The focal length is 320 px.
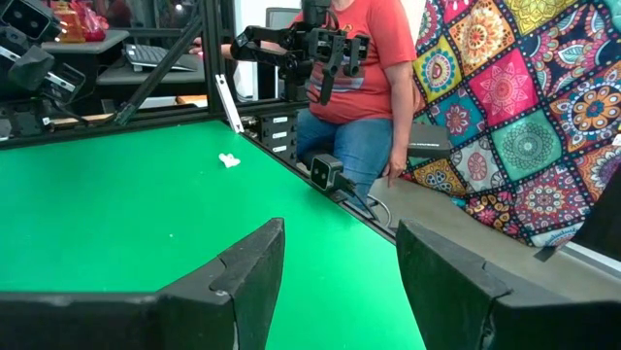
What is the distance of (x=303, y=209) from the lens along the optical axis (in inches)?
17.77

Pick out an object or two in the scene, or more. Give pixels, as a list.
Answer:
- red shirt (374, 58)

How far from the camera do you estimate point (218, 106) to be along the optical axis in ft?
2.55

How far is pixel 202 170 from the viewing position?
1.749 ft

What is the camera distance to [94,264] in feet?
1.08

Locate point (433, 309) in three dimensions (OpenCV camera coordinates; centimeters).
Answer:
(3.0, 3.3, 7.9)

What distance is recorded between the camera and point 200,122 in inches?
29.07

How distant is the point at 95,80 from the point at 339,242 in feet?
2.83

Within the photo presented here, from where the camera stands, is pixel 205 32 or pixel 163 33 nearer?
pixel 205 32

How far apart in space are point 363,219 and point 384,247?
0.190 feet

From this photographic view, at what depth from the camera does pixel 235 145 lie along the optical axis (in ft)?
2.08

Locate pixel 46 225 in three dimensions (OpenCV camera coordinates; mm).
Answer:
(-327, 57, 380)

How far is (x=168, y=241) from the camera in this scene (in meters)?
0.37

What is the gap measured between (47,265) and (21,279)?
22 mm

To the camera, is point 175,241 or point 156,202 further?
point 156,202

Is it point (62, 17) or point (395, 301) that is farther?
point (62, 17)

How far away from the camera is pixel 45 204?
418mm

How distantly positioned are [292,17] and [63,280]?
109.86 inches
